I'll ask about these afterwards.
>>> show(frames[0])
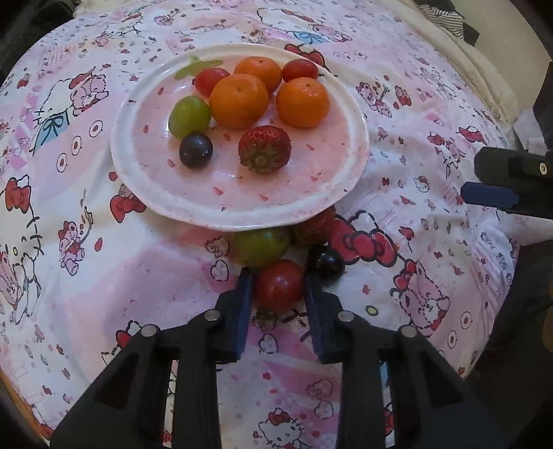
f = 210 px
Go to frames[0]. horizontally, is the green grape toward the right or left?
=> left
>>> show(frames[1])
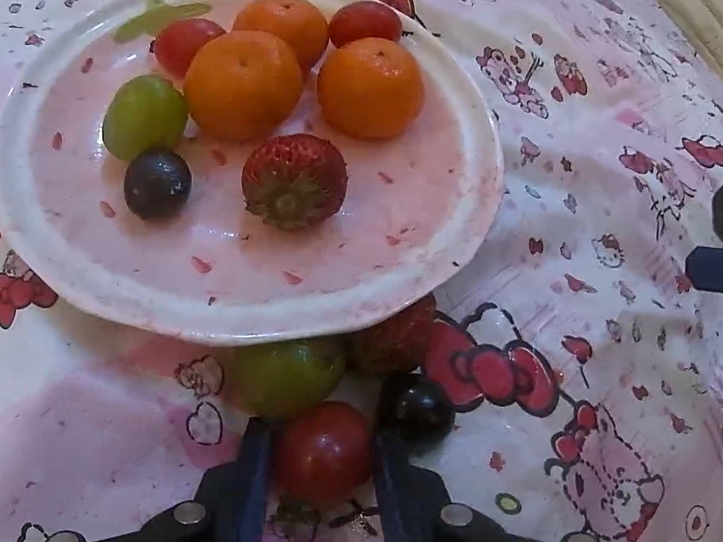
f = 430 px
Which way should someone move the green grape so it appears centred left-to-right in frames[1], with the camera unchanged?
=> right
